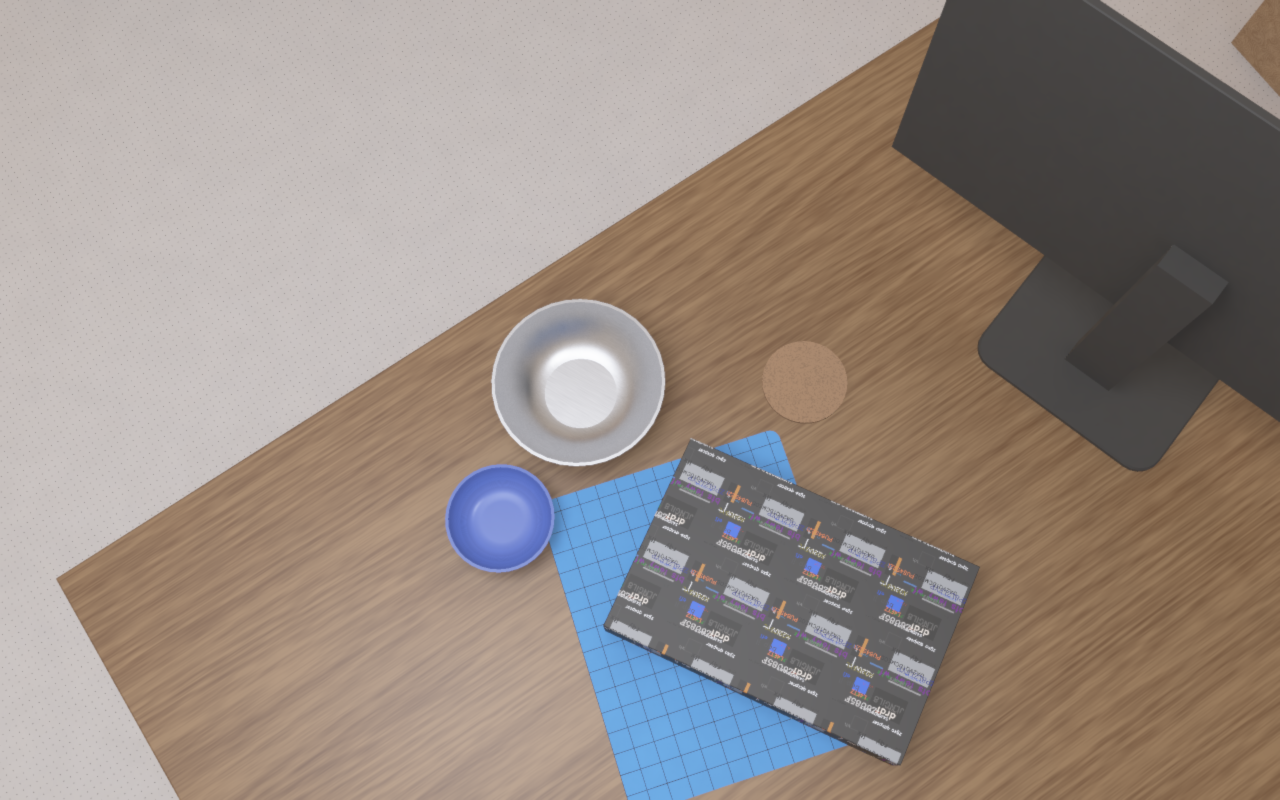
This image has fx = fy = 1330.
Operator: Estimate depth: the monitor @ (1111, 211). Round it. Reply in plain English.
Robot: Looks like 1.2 m.
Operator: what depth is the coaster @ (804, 382) at
Round it. Reply in plain English.
Robot: It's roughly 1.4 m from the lens.
Operator: Compute the depth of the bowl @ (578, 382) in camera coordinates. Round it. Reply in plain English.
Robot: About 1.4 m.
Operator: What depth does the camera see the box @ (793, 601) at? Round it. Reply in plain English.
Robot: The depth is 1.3 m.
Operator: Depth of the point at (91, 796) from the viewer? Round it. Reply in plain English.
Robot: It's about 2.1 m away.
Operator: which is deeper the point at (900, 22) or the point at (534, 394)
Reply in plain English.
Robot: The point at (900, 22) is farther.
Operator: how far is the box @ (793, 601) from the monitor @ (1111, 211) in real life
Round it. Reply in plain English.
Robot: Looks like 0.5 m.
Operator: Looking at this photo, what's the depth of the point at (532, 637)? Round it. Reply in plain English.
Robot: 1.3 m, roughly.
